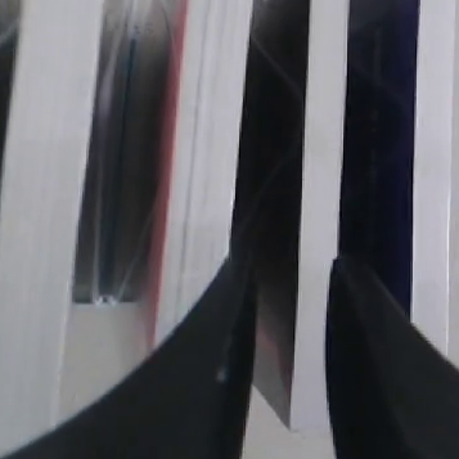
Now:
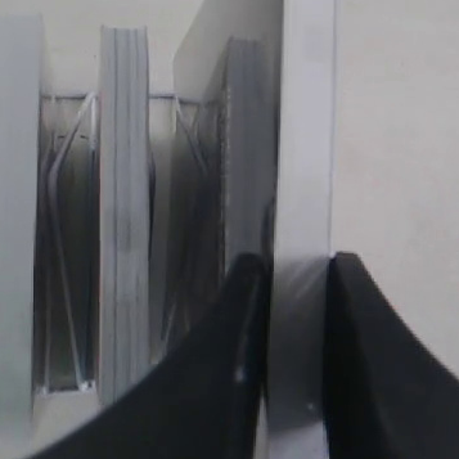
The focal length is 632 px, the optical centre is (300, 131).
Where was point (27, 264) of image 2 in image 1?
[78, 211]
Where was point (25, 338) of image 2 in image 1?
[69, 310]
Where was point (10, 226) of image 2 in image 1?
[59, 158]
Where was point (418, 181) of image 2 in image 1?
out of view
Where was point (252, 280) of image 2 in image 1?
on the gripper
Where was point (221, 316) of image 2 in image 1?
on the gripper
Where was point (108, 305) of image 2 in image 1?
[180, 277]
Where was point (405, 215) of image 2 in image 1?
out of view
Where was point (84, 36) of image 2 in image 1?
out of view
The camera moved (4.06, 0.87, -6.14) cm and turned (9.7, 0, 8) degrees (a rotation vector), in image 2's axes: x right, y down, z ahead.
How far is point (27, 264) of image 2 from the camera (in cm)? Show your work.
In image 1: (78, 211)
Lens distortion: small
Corrected for the turn = (78, 211) rotated by (-9.7, 0, -8) degrees = (90, 355)
Parallax in y = 355 − 264 = 91 px
Pixels from centre = 355 − 131 = 224 px
Depth = (focal length × move down − pixels from centre × move ahead) / parallax = (632 × 0.87 − 224 × (-6.14)) / 91 = (549.84 − (-1375.36)) / 91 = 1925.2 / 91 = 21.2 cm
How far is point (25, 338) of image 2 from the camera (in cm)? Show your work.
In image 1: (69, 310)
Lens distortion: small
Corrected for the turn = (69, 310) rotated by (-9.7, 0, -8) degrees = (90, 466)
Parallax in y = 466 − 338 = 128 px
Pixels from centre = 466 − 131 = 335 px
Depth = (focal length × move down − pixels from centre × move ahead) / parallax = (632 × 0.87 − 335 × (-6.14)) / 128 = (549.84 − (-2056.9)) / 128 = 2606.74 / 128 = 20.4 cm
